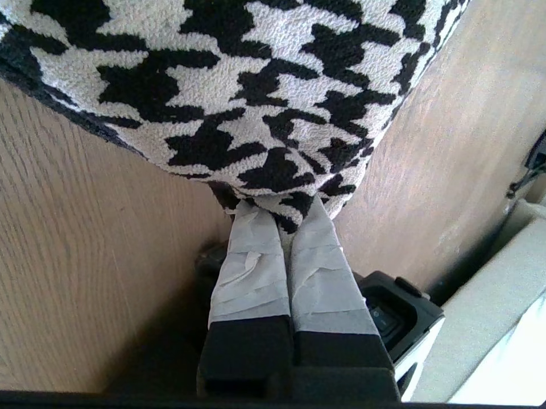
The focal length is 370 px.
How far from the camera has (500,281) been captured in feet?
5.55

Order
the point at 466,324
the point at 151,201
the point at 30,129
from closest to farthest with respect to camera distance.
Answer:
the point at 30,129, the point at 151,201, the point at 466,324

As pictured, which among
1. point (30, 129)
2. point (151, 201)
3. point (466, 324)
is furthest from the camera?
point (466, 324)

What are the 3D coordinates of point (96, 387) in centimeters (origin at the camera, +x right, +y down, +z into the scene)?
(-26.2, 27.4, 52.4)

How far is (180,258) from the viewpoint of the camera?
51.3 cm

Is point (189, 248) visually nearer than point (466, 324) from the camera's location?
Yes

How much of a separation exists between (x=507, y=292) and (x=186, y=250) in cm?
162.5

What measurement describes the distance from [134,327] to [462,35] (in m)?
0.78

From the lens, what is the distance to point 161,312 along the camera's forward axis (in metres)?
0.55

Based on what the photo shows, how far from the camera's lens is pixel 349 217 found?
81.9 cm

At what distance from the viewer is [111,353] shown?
515mm

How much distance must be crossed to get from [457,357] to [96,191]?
1.56 metres

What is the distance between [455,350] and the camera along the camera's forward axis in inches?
59.30

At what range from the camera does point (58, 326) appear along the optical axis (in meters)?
0.42

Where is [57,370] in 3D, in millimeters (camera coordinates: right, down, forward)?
(-283, 218, 456)

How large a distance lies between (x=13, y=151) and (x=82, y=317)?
0.24m

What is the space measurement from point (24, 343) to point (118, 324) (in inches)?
4.61

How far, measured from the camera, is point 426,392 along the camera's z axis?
55.09 inches

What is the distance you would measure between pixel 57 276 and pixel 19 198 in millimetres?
110

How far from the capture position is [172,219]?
0.47 metres

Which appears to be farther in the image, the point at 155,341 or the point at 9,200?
the point at 155,341

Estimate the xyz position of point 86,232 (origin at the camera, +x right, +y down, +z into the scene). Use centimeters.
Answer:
(-20.3, 3.0, 38.7)

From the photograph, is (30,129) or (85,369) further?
(85,369)
